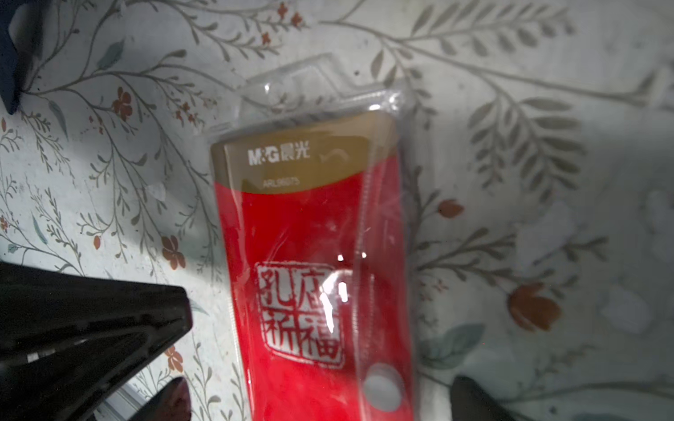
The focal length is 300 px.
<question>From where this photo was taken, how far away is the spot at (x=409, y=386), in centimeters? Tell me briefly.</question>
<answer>The distance from the camera to the spot at (x=409, y=386) is 9cm.</answer>
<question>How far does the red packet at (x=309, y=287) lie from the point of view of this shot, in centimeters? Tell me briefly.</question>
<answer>Relative to the camera, the red packet at (x=309, y=287) sits at a depth of 10cm.</answer>
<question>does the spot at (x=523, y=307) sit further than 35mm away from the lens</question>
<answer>Yes</answer>
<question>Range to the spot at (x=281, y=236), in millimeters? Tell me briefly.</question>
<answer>The spot at (x=281, y=236) has a depth from the camera of 105mm.</answer>
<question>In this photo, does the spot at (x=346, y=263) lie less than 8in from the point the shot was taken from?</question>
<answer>Yes</answer>
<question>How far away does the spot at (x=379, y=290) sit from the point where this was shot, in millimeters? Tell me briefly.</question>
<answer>The camera is separated from the spot at (x=379, y=290) by 93mm.</answer>
